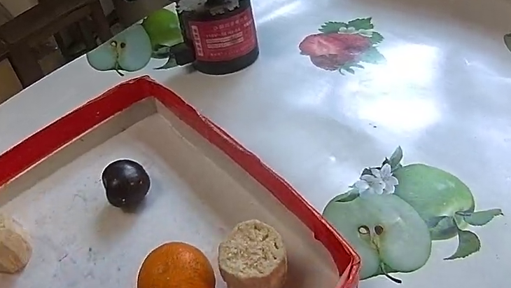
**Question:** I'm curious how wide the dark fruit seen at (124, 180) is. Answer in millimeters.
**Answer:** 26 millimeters

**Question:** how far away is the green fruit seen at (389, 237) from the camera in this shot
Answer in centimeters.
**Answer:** 20.3 centimeters

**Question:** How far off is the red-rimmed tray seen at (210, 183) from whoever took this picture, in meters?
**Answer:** 0.249 meters

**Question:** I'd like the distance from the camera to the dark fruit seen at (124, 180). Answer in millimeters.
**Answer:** 235 millimeters

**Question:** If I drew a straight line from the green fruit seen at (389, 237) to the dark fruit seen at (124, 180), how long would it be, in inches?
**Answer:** 5.7 inches

